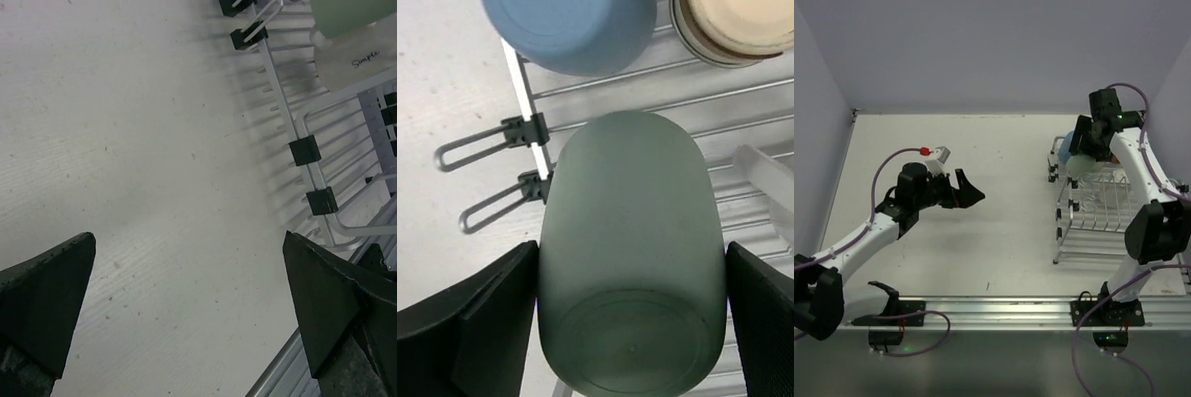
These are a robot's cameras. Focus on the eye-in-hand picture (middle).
How far is the green cup @ (x=631, y=274) from where the picture was taken (centimeters)? -> The depth of the green cup @ (x=631, y=274) is 10.8 cm.
What's the depth of the spot at pixel (x=606, y=253) in this frame (centimeters)? -> The z-distance from the camera to the spot at pixel (x=606, y=253) is 11.4 cm.
What's the camera's distance to the spot at pixel (x=793, y=228) (centimeters)? -> The camera's distance to the spot at pixel (x=793, y=228) comes out to 21.1 cm.
Work out how far the spot at pixel (x=710, y=322) is from the camera's viewpoint. Measure in centimeters. -> The depth of the spot at pixel (x=710, y=322) is 11.2 cm.
